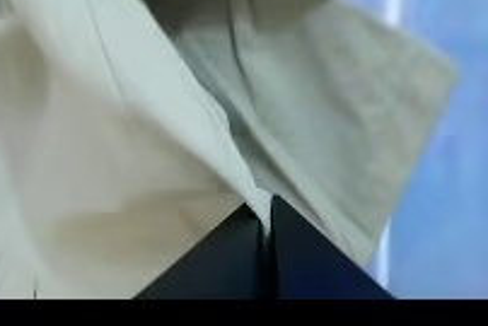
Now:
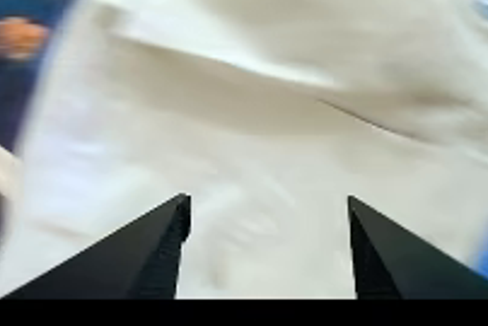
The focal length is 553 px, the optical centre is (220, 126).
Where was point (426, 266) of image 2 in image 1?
on the gripper
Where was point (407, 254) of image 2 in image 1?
on the gripper
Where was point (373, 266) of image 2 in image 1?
on the gripper
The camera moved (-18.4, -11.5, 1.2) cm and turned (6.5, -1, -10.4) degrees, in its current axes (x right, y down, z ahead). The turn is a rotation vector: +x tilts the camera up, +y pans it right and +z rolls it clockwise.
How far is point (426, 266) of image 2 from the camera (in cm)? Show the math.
In image 1: it moves with the camera, so can't triangulate
Depth by eye: about 11.6 cm
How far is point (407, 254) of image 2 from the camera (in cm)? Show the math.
In image 1: it moves with the camera, so can't triangulate
Depth by eye: about 12.2 cm
